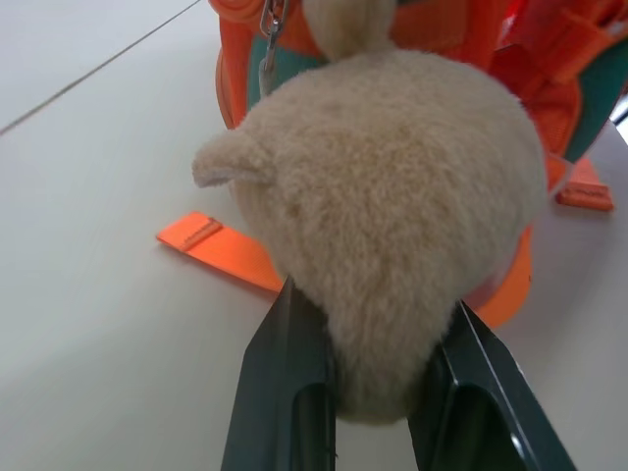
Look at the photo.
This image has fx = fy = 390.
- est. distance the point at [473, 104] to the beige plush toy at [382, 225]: 30 millimeters.
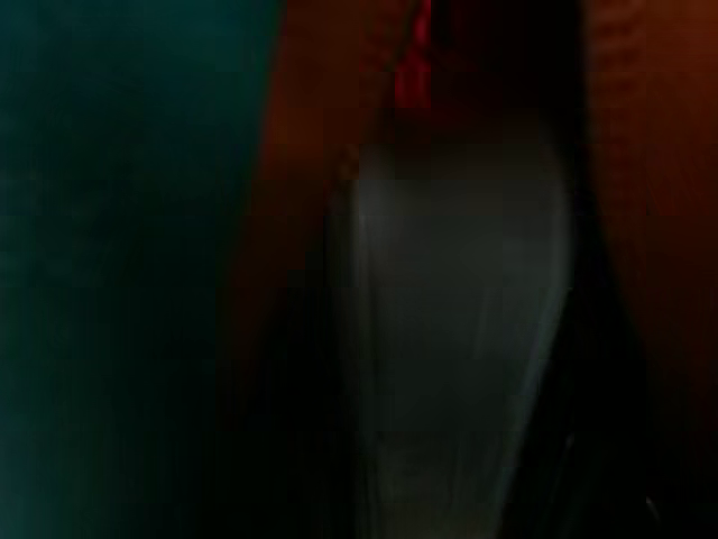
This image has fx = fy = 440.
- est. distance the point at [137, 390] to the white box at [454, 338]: 36 millimeters.
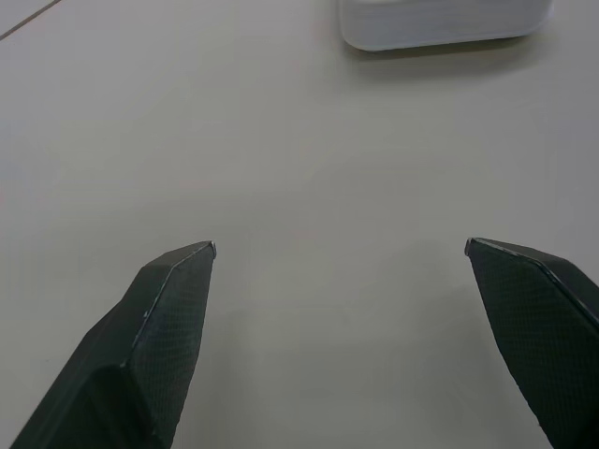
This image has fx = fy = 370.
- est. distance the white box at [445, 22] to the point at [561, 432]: 139 millimeters.
